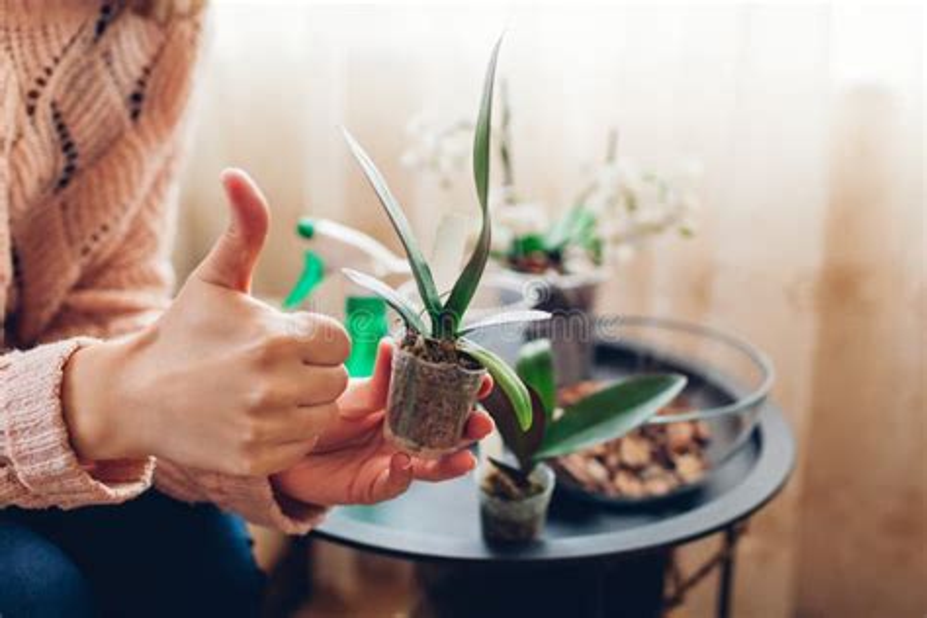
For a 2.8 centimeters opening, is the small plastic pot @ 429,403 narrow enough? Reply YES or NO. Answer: NO
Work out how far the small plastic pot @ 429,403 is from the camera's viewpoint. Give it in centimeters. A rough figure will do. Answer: Around 75 centimeters.
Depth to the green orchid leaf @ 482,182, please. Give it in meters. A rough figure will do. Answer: Close to 0.75 meters.
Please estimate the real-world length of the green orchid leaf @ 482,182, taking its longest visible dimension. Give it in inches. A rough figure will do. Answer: around 6 inches
